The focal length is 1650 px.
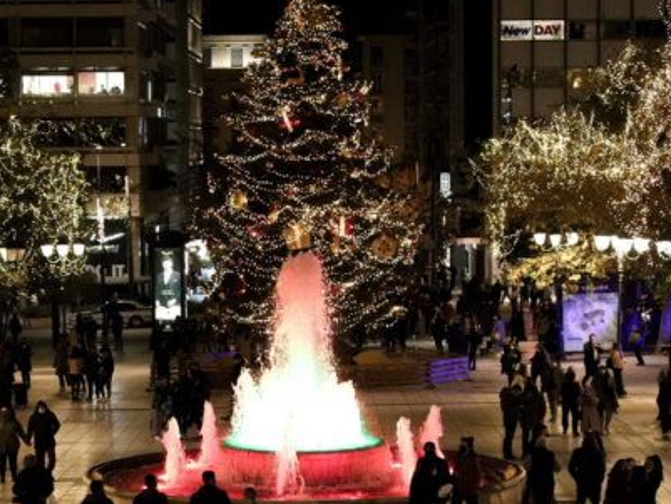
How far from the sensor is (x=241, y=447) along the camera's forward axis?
24279 millimetres

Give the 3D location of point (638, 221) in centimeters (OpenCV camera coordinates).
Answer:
(764, -76, 4189)

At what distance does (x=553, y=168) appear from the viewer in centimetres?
5539

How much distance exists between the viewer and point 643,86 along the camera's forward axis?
5745cm

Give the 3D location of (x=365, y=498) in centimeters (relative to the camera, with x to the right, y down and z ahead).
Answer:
(41, 335, 2244)

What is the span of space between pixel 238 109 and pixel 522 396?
22.1 meters

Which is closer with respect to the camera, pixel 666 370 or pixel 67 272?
pixel 666 370

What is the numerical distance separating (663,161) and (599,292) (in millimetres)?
4501

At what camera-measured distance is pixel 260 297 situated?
4545 centimetres

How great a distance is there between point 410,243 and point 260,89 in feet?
19.5

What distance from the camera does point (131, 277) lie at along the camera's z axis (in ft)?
260

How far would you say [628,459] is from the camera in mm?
19932

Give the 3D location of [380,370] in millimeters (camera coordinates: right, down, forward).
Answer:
(1110, 2922, 40536)

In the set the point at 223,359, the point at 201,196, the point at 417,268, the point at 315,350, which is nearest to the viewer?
the point at 315,350

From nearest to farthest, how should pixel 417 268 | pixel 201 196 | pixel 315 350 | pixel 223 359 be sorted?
pixel 315 350 → pixel 223 359 → pixel 201 196 → pixel 417 268

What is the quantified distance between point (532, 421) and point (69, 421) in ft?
35.4

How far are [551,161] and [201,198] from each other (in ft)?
39.4

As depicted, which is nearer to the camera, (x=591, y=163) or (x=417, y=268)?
(x=591, y=163)

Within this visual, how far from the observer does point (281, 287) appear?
27.9 m

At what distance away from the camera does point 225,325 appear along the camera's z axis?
155 ft

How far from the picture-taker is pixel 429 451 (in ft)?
66.3

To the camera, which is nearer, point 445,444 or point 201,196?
point 445,444

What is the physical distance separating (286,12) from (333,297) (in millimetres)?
8101
